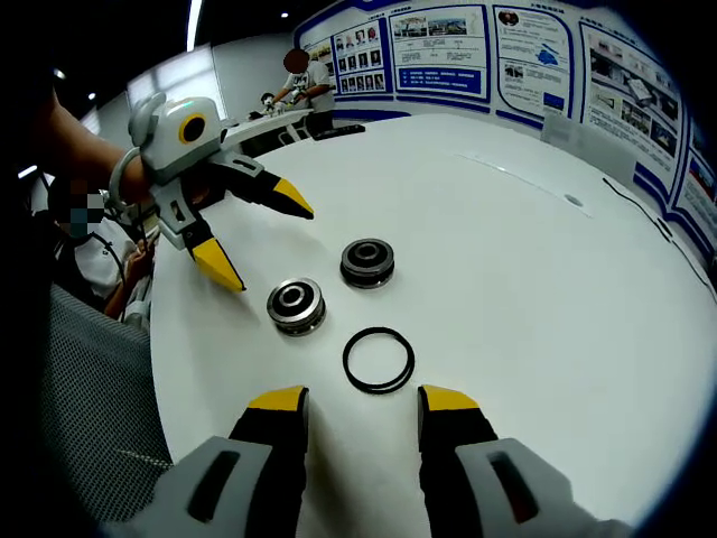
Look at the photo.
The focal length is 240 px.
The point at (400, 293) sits 0.181m from the camera.
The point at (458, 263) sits 0.198m from the camera.
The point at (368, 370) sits 0.140m from the camera.
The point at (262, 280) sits 0.205m from the camera.
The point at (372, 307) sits 0.175m from the camera.
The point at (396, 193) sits 0.297m from the camera.
